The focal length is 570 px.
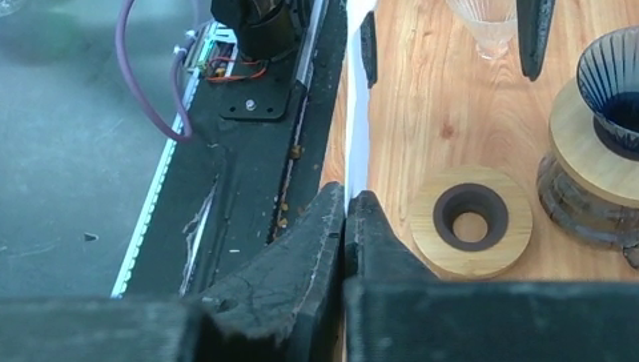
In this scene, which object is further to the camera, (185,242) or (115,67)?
(115,67)

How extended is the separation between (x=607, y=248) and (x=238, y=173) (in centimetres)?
33.5

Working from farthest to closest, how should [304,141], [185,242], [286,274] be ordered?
[304,141] > [185,242] > [286,274]

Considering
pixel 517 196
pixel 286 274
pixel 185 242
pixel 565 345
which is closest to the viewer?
pixel 565 345

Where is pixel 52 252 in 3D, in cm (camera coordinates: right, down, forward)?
(-24.4, 6.4, 55.8)

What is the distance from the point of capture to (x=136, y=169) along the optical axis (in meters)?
0.587

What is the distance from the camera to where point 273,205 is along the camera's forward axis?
1.769ft

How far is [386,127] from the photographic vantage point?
1.828ft

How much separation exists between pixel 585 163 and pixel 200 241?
333mm

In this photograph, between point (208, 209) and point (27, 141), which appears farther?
point (27, 141)

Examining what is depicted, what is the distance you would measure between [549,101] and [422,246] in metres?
0.201

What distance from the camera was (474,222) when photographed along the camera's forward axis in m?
0.486

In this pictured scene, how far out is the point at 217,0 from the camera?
1.785ft

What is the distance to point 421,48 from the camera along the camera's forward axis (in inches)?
23.53

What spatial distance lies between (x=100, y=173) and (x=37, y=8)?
0.995ft

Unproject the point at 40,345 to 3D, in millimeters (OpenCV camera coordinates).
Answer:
(-16, 9, 36)

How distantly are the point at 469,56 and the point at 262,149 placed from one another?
0.234 metres

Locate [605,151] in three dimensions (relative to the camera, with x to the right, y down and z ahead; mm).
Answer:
(198, -20, 378)

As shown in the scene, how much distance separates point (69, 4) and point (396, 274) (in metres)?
0.773

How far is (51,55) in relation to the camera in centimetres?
70.0

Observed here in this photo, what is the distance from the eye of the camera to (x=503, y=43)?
1.822ft

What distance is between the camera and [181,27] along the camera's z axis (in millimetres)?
681

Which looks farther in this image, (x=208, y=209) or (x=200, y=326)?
(x=208, y=209)
